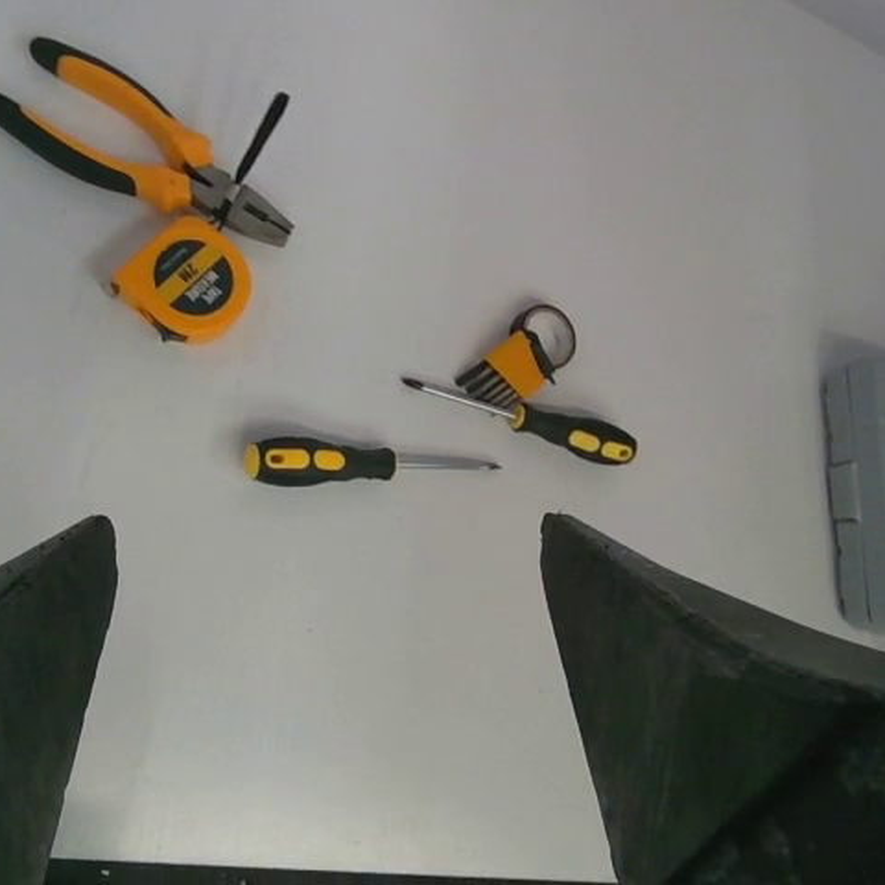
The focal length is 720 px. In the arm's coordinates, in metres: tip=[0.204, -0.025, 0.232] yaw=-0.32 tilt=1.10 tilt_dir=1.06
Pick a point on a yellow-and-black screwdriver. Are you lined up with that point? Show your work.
Yellow-and-black screwdriver: at (596, 441)
Going straight down, the gripper lands at: (177, 562)
Gap right in the image ≈ 0.244 m
Gap up in the image ≈ 0.071 m
Image right, in the arm's axes = (cos(yaw), sin(yaw)) = (cos(-0.32), sin(-0.32)) = (0.949, -0.315)
Image up, in the arm's axes = (-sin(yaw), cos(yaw)) = (0.315, 0.949)
Move = gap right × image right + gap up × image up = 0.244 × (0.949, -0.315) + 0.071 × (0.315, 0.949) = (0.254, -0.009) m
Target = tip + move = (0.204, -0.025) + (0.254, -0.009) = (0.458, -0.034) m
Length of the move = √(0.254² + (-0.009)²) = 0.254 m
Lined up (within 0.02 m)? 0.254 ≥ 0.02, so no
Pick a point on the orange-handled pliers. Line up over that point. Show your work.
Orange-handled pliers: at (177, 185)
Going straight down, the gripper lands at: (177, 562)
Gap right in the image ≈ -0.009 m
Gap up in the image ≈ 0.191 m
Image right, in the arm's axes = (cos(yaw), sin(yaw)) = (cos(-0.32), sin(-0.32)) = (0.949, -0.315)
Image up, in the arm's axes = (-sin(yaw), cos(yaw)) = (0.315, 0.949)
Move = gap right × image right + gap up × image up = -0.009 × (0.949, -0.315) + 0.191 × (0.315, 0.949) = (0.052, 0.184) m
Target = tip + move = (0.204, -0.025) + (0.052, 0.184) = (0.256, 0.159) m
Length of the move = √(0.052² + 0.184²) = 0.191 m
Already lined up (within 0.02 m)? 0.191 ≥ 0.02, so no
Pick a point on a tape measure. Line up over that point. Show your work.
Tape measure: at (187, 281)
Going straight down, the gripper lands at: (177, 562)
Gap right in the image ≈ -0.003 m
Gap up in the image ≈ 0.138 m
Image right, in the arm's axes = (cos(yaw), sin(yaw)) = (cos(-0.32), sin(-0.32)) = (0.949, -0.315)
Image up, in the arm's axes = (-sin(yaw), cos(yaw)) = (0.315, 0.949)
Move = gap right × image right + gap up × image up = -0.003 × (0.949, -0.315) + 0.138 × (0.315, 0.949) = (0.041, 0.132) m
Target = tip + move = (0.204, -0.025) + (0.041, 0.132) = (0.245, 0.107) m
Length of the move = √(0.041² + 0.132²) = 0.138 m
Already lined up (within 0.02 m)? 0.138 ≥ 0.02, so no
